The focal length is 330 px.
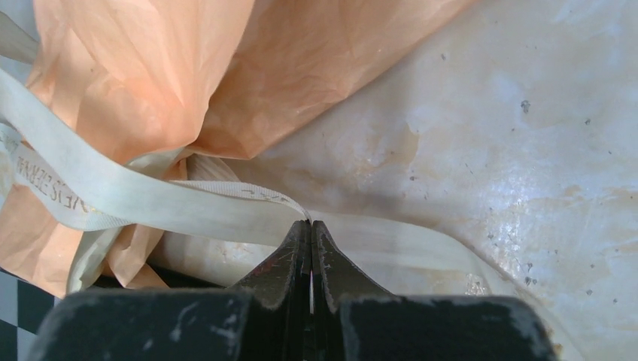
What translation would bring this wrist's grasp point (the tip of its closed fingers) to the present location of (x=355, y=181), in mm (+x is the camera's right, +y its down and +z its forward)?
(24, -21, 28)

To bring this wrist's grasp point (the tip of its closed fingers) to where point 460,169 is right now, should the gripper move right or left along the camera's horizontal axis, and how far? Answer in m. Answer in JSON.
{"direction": "right", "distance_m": 0.074}

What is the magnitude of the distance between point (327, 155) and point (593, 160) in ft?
0.405

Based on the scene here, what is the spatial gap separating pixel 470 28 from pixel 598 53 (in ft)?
0.175

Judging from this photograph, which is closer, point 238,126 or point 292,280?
point 292,280

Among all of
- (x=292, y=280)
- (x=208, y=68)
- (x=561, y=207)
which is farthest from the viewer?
(x=561, y=207)

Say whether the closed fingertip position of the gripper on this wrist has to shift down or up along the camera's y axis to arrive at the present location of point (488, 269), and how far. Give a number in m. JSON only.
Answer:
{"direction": "down", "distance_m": 0.022}

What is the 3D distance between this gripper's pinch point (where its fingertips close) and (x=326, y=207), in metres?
0.036

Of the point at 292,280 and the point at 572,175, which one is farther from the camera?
the point at 572,175

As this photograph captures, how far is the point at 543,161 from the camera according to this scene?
0.149 m

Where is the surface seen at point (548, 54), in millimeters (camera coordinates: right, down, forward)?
(103, -58, 144)

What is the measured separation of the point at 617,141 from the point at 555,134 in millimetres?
23

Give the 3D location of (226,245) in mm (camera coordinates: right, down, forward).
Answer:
(-59, 40, 207)

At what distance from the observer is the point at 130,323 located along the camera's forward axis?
31 mm

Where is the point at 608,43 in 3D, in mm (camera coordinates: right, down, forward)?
(123, -60, 137)

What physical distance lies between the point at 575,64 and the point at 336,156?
116mm

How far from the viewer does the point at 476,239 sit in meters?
0.161

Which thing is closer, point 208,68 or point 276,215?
point 208,68

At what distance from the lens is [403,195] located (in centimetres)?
17.0

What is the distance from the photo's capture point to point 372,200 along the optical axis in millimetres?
175

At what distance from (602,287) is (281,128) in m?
0.168

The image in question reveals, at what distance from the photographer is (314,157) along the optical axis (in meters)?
0.183

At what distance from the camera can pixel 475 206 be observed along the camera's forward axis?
160mm

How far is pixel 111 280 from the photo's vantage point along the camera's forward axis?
19.0 cm

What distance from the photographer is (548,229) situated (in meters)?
0.151

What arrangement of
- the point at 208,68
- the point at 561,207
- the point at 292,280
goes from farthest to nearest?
the point at 561,207
the point at 208,68
the point at 292,280

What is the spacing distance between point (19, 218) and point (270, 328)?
0.212 m
